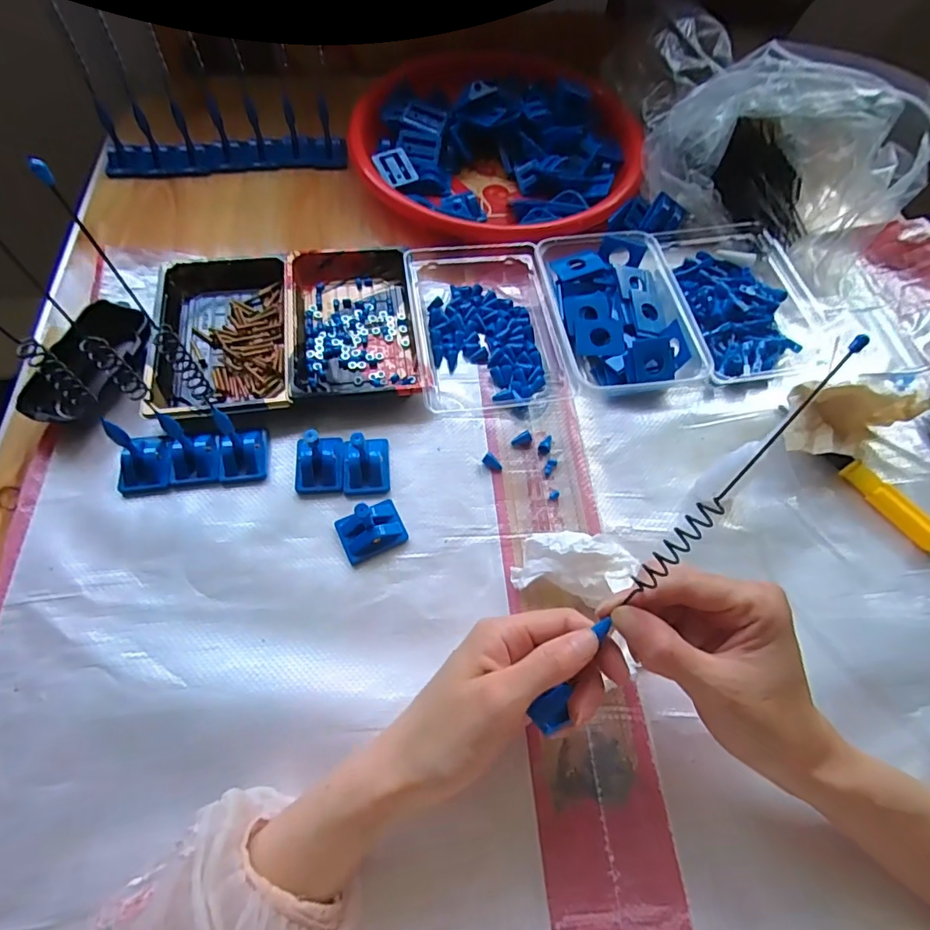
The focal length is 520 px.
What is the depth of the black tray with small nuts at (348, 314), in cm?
44.1
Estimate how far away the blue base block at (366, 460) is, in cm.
37.4
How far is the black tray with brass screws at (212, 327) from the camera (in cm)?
42.9
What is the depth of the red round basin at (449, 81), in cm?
54.1
